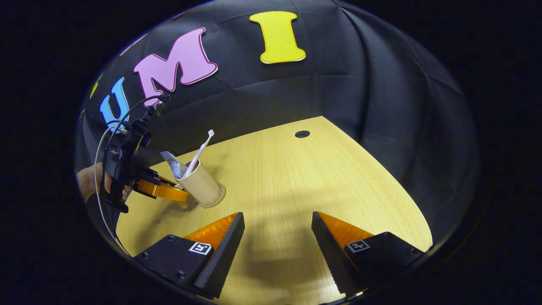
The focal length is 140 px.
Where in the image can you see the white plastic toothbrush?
[199,152]

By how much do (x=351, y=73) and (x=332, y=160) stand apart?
46.7 centimetres

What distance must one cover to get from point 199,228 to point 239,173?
8.04 inches

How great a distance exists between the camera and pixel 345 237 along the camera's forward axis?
79 millimetres

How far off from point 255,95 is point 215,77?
17.6 cm

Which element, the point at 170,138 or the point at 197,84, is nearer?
the point at 197,84

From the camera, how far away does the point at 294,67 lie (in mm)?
405

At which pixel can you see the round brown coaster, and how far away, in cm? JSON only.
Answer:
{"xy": [222, 195], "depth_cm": 30.9}

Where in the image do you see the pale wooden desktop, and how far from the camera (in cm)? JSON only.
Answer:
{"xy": [296, 181], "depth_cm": 29.3}

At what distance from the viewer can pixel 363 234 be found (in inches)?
2.98

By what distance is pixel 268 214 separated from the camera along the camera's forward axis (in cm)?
23.8

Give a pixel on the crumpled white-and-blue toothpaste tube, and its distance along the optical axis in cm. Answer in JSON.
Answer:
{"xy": [172, 164], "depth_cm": 23.6}

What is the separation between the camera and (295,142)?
43.8 cm

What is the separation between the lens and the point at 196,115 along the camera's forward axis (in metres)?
0.480

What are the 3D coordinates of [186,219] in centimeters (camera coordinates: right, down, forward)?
(-21.4, 17.9, 25.7)

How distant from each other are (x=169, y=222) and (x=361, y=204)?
0.461 metres

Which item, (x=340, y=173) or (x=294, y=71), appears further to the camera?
(x=294, y=71)

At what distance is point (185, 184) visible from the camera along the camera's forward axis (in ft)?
0.821

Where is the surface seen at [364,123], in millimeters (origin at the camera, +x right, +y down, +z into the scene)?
(429, -174, 508)

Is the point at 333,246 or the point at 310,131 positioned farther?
the point at 310,131

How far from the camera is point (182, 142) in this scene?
1.862ft
